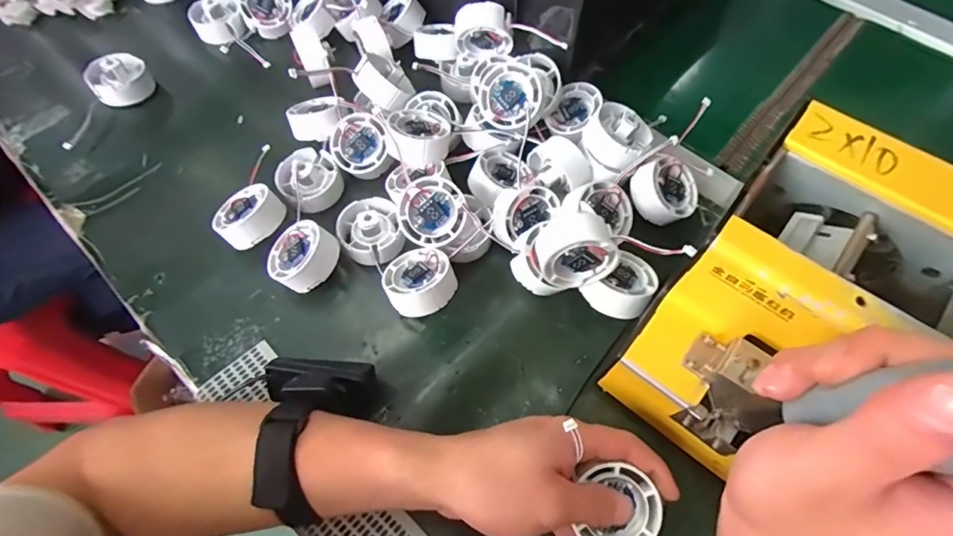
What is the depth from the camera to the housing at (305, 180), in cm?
42.4
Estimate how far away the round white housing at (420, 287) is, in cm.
36.7
